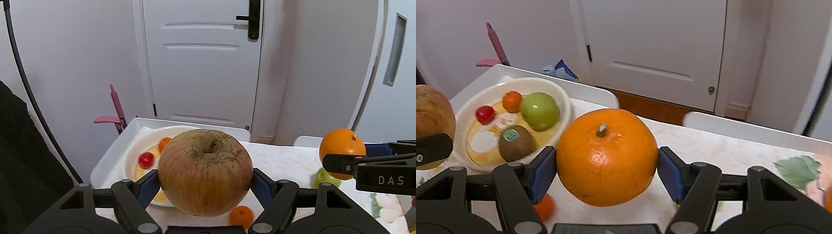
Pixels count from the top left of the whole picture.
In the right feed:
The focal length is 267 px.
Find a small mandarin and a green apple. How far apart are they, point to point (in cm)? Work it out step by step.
Small mandarin: pixel (513, 100), depth ≈ 41.8 cm
Green apple: pixel (540, 109), depth ≈ 36.7 cm
Difference across the image ≈ 6.1 cm
Depth difference = 41.8 − 36.7 = 5.1 cm
Total distance = √(difference across the image² + depth difference²) = √(6.1² + 5.1²) = 8.0 cm
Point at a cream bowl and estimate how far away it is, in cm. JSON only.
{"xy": [562, 98], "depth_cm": 40.8}
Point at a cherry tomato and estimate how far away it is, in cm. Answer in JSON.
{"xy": [485, 114], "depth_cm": 40.5}
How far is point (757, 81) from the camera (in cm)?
112.4
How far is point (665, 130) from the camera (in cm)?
36.6
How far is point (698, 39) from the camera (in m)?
1.183
